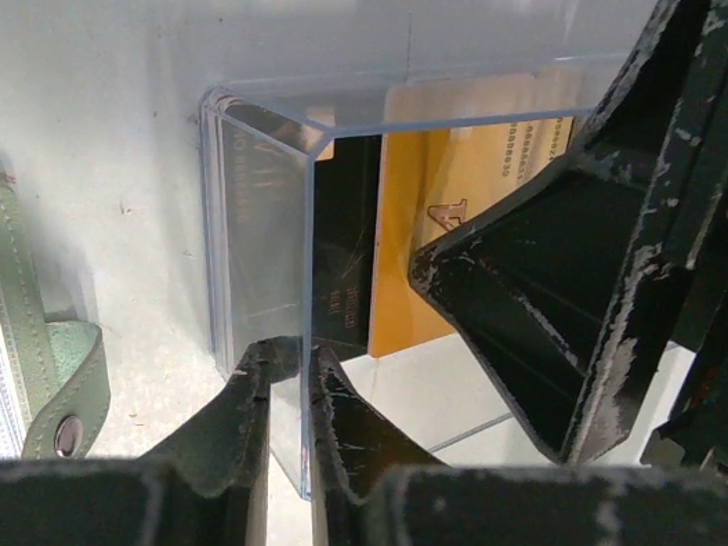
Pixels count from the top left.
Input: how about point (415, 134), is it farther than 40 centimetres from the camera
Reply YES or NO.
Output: NO
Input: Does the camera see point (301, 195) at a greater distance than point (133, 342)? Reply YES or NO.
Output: NO
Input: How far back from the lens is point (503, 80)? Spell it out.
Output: Twenty centimetres
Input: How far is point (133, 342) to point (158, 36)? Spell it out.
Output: Nine centimetres
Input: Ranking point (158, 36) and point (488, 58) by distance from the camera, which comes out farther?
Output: Point (488, 58)
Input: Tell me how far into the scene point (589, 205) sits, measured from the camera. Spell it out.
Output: Thirteen centimetres
